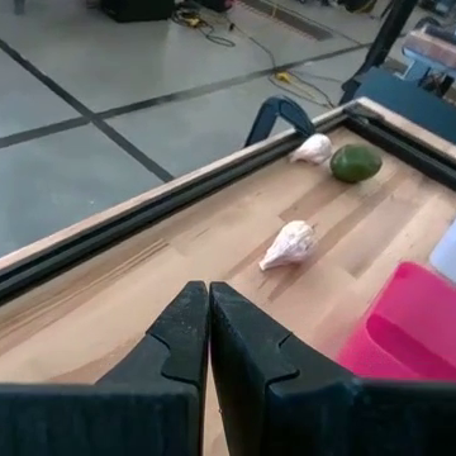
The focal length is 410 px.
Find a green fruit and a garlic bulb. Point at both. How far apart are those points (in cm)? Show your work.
Green fruit: at (355, 164), depth ≈ 56.2 cm
Garlic bulb: at (290, 248), depth ≈ 41.7 cm
Gap across the image ≈ 17.1 cm
Depth gap = 56.2 − 41.7 = 14.5 cm
Distance = √(gap across the image² + depth gap²) = √(17.1² + 14.5²) = 22.4 cm
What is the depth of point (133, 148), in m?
2.097
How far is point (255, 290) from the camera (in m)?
0.398
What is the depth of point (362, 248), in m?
0.484
